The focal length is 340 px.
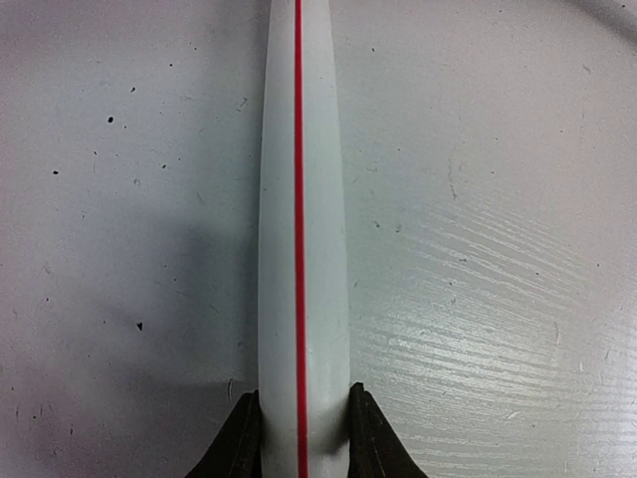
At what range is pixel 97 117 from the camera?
130 mm

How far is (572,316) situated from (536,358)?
0.024 metres

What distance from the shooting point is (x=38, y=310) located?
107mm

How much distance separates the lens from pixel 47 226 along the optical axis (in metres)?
0.117

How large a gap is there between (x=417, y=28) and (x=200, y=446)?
7.77 inches

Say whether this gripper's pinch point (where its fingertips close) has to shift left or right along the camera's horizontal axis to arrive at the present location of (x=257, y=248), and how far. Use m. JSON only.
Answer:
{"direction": "left", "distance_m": 0.018}

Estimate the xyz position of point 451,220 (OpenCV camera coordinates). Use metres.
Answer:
(0.050, -0.004, 0.113)

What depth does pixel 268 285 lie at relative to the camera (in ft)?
0.332

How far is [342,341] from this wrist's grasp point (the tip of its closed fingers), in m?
0.022

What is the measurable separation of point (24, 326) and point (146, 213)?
0.078 meters

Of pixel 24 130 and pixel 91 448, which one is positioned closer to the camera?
pixel 91 448

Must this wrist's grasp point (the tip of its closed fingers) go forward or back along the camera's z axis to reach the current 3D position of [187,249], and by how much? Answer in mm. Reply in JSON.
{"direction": "forward", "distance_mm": 19}

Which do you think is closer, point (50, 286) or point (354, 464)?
point (354, 464)

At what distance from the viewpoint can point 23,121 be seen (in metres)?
0.134

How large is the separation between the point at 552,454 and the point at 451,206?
0.107 metres

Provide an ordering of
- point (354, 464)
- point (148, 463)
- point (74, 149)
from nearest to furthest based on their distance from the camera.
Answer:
point (354, 464) → point (148, 463) → point (74, 149)

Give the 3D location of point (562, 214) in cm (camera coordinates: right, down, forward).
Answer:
(10.3, -0.7, 11.2)

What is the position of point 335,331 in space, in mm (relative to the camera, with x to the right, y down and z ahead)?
(8, 29, 96)

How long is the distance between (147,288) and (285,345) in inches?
2.16

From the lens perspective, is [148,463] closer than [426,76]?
Yes

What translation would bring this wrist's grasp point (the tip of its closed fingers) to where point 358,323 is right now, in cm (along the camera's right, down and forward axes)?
(1.5, -2.3, 1.1)

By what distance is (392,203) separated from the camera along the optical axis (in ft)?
0.377

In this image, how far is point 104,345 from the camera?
0.104 metres

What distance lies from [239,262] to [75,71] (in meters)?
0.147

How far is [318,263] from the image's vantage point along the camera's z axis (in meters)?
0.102

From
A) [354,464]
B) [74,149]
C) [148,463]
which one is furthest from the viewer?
[74,149]

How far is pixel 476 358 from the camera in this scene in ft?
0.327
